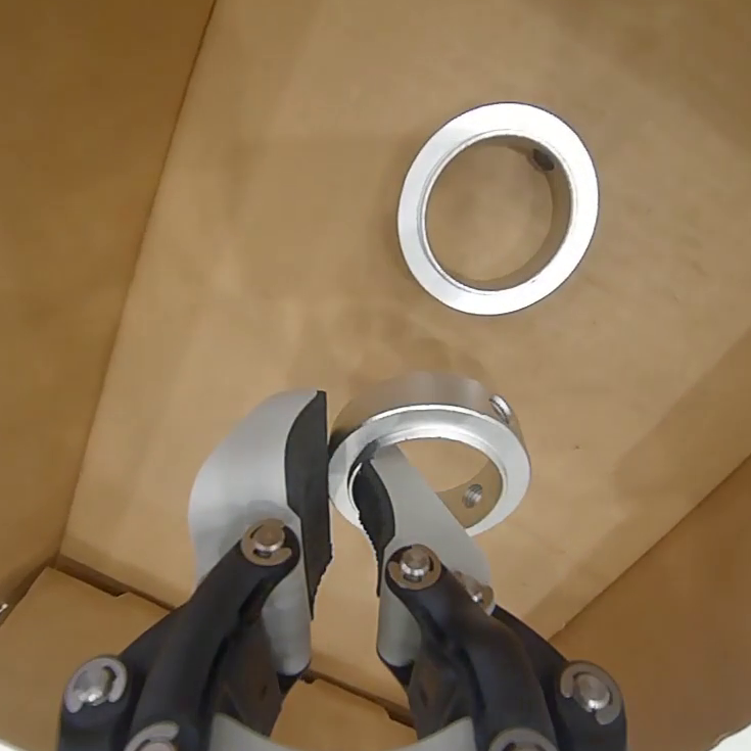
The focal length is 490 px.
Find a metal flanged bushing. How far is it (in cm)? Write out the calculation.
Position in the image: (529, 129)
Edges: (497, 103), (497, 314)
Apparent span = 314 - 103 = 211 px
True span ≈ 4.9 cm
Distance = focal length * true span / apparent span = 490 * 4.9 / 211 = 11.4 cm
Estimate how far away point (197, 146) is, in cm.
13.4
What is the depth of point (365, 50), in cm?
11.8
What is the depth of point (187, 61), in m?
0.122
